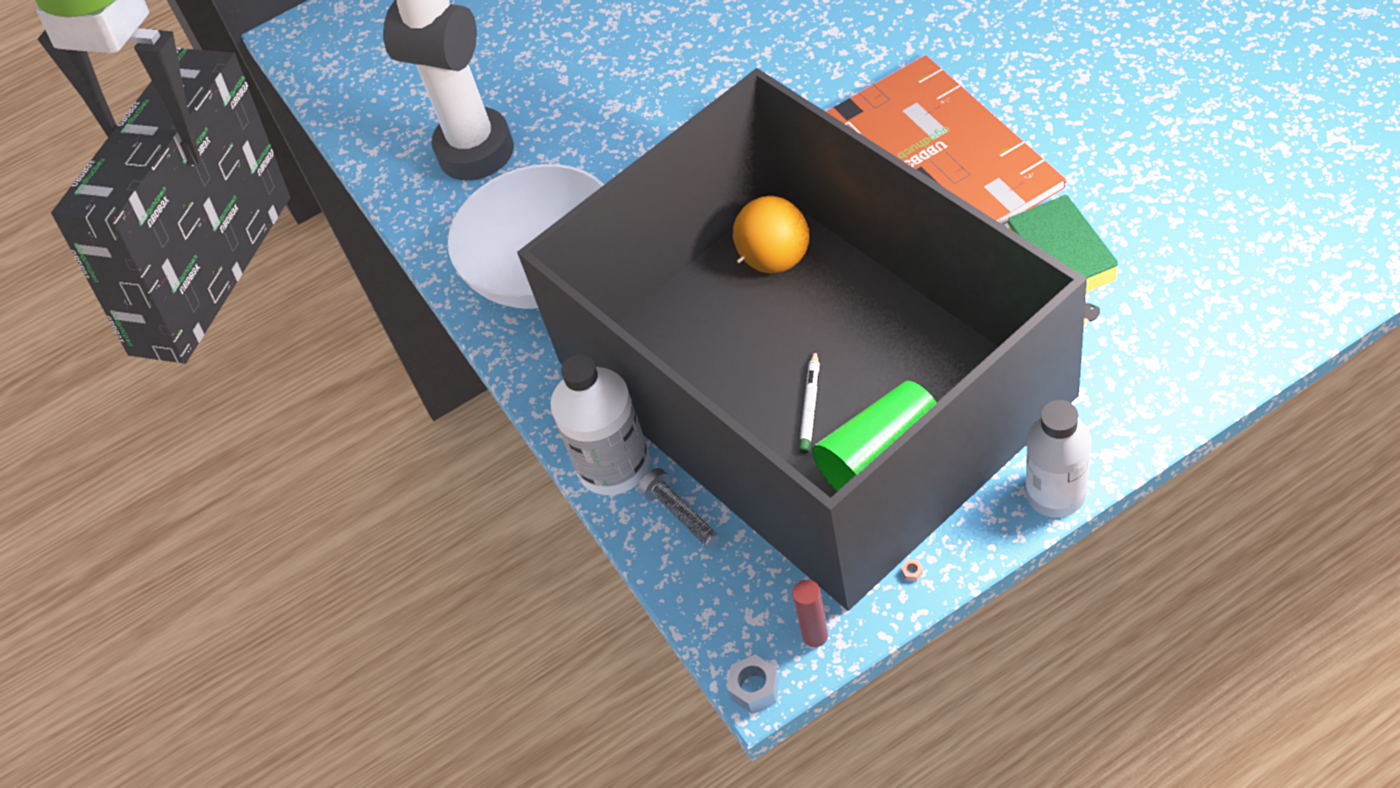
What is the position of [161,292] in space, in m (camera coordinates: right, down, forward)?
(-0.426, -0.080, 1.246)

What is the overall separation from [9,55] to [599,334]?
8.137 ft

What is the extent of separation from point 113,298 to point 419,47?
463 millimetres

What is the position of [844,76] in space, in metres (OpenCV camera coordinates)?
(0.158, -0.347, 1.723)

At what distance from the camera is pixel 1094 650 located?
7.178ft

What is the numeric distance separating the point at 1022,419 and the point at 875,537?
18.3 cm

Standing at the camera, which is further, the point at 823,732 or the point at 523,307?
the point at 823,732

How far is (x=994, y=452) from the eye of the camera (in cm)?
137.4

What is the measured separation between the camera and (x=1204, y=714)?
211.1cm

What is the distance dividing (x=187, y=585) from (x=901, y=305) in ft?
4.738

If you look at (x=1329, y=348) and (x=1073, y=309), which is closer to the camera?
(x=1073, y=309)

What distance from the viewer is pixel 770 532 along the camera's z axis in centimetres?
137.5

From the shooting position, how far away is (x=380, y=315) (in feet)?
7.781

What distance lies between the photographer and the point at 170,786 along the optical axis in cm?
229.0

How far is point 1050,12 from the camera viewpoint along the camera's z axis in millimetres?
1730

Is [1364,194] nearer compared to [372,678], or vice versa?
[1364,194]

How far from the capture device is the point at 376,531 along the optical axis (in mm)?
2491
